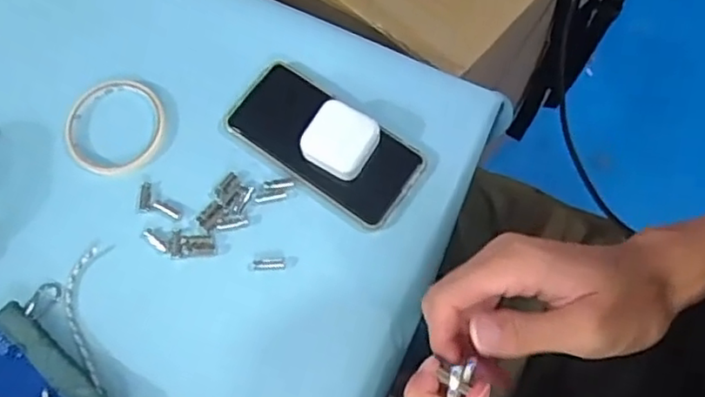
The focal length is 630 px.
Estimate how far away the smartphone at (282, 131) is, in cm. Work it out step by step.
Edges: (250, 89), (402, 197)
Real size across the line of sight ≈ 15.8 cm
Size in the image = √((402 - 250)² + (197 - 89)²) = 186 px
Distance = focal length · real size / size in the image = 630 · 15.8 / 186 = 53.5 cm
